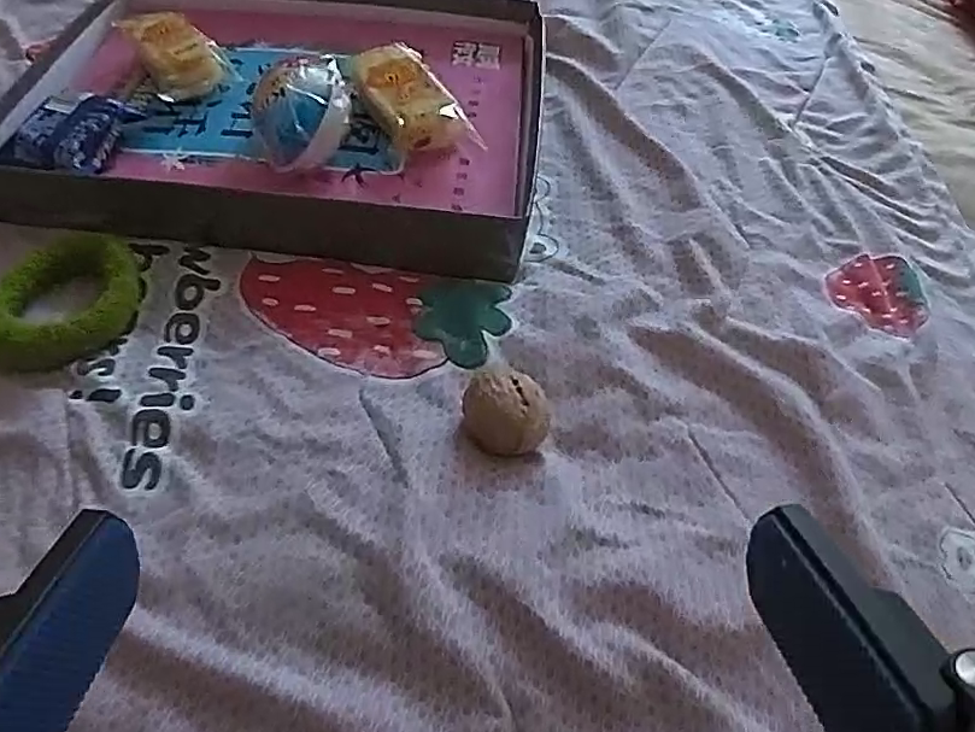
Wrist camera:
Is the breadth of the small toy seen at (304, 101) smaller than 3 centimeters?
no
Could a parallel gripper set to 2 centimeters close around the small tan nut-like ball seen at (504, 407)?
no
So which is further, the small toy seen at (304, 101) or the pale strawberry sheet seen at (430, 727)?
the small toy
